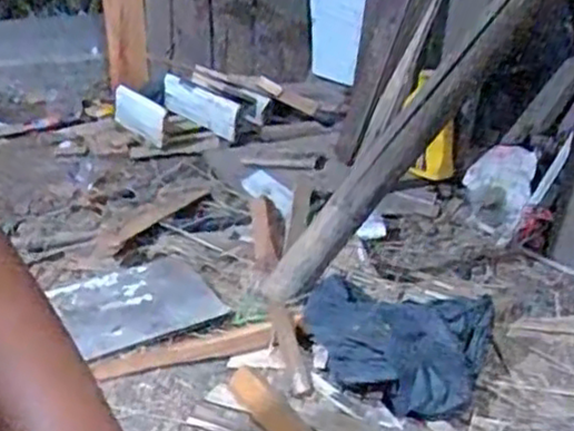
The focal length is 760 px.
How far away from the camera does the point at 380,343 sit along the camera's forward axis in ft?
2.82

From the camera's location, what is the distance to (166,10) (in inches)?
85.59

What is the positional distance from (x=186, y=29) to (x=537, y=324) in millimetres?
1456

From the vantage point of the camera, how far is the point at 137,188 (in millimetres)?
1604

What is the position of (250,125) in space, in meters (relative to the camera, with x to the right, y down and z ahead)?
(-0.090, -0.222, 1.899)

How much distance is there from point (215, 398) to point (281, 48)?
1509 mm

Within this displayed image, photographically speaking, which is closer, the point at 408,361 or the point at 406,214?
the point at 408,361

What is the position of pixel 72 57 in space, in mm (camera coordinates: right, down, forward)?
(-725, -534, 2591)

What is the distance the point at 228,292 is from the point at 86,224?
402 millimetres

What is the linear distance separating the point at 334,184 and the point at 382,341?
629 millimetres

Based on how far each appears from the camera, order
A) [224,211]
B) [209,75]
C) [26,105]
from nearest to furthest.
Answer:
[224,211] < [209,75] < [26,105]

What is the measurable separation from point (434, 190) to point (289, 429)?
0.76 meters

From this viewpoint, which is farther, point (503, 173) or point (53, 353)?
point (503, 173)

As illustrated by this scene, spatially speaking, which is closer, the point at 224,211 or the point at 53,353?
the point at 53,353

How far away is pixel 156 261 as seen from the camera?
1.23 meters

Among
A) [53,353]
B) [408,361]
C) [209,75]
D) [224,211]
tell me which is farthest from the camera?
[209,75]

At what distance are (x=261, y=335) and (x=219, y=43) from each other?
4.487ft

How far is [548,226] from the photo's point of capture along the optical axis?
1286 millimetres

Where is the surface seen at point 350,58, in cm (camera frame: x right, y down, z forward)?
(17.3, -42.7, 210.9)

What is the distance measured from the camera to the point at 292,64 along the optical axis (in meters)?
2.21

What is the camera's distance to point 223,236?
1.27 metres

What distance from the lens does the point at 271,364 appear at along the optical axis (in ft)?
3.11

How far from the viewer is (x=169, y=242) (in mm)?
1273
